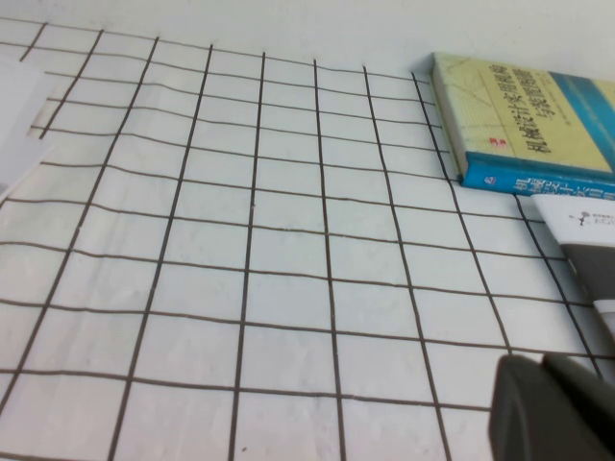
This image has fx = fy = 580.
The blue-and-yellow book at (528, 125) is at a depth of 492 mm.
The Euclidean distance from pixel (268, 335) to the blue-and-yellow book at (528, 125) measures 315 mm.
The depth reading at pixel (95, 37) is 516 mm.
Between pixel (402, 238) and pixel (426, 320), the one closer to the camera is pixel (426, 320).
